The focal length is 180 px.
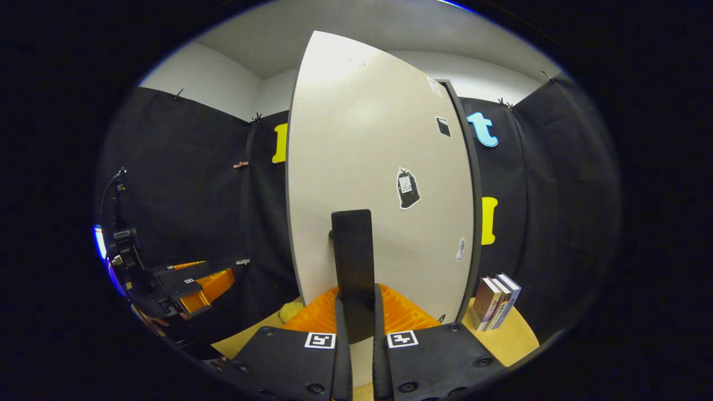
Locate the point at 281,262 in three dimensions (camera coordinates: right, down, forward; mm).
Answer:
(-416, 355, 858)

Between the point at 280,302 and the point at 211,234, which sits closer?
the point at 211,234

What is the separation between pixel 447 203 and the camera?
0.725 feet

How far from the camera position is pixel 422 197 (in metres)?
0.195

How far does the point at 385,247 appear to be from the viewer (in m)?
0.167

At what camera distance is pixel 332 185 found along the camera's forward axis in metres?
0.142

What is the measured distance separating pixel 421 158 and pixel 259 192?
0.877 metres

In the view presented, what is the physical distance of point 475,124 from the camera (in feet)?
2.477

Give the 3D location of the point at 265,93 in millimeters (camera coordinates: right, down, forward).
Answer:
(-642, -879, 880)

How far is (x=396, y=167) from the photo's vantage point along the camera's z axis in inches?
6.99

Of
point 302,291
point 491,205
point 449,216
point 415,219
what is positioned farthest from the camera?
point 491,205

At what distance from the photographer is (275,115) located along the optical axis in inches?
33.96

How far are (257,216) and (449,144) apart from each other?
3.033 feet

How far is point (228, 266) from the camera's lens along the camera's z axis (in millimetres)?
795

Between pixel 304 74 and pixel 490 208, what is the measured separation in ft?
3.224

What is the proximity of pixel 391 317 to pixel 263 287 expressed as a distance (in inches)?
42.31

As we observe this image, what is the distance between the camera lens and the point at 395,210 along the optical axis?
0.573ft

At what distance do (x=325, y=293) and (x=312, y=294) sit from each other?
1.1 centimetres

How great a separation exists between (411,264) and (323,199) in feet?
0.415

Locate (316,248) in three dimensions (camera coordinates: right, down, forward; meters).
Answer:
(-0.032, 0.038, 0.130)

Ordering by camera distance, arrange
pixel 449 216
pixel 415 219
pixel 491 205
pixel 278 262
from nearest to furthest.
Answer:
pixel 415 219, pixel 449 216, pixel 491 205, pixel 278 262

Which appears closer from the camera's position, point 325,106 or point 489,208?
point 325,106

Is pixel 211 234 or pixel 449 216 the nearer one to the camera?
pixel 449 216
